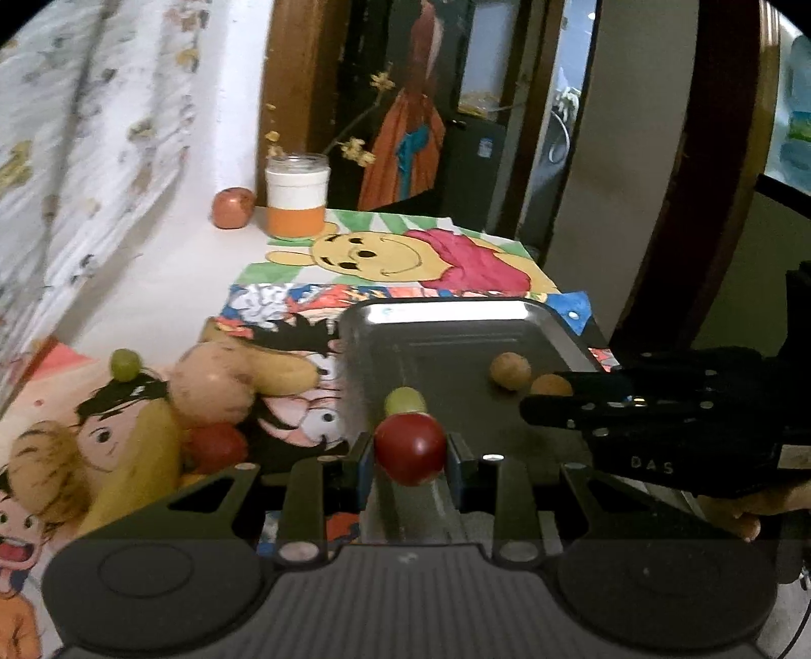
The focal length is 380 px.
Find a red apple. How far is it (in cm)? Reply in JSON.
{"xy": [409, 442], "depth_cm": 14.4}
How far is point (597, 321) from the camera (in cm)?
121.8
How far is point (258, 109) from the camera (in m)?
0.447
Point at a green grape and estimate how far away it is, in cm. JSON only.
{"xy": [125, 362], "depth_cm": 21.3}
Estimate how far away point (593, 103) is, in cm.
117.2
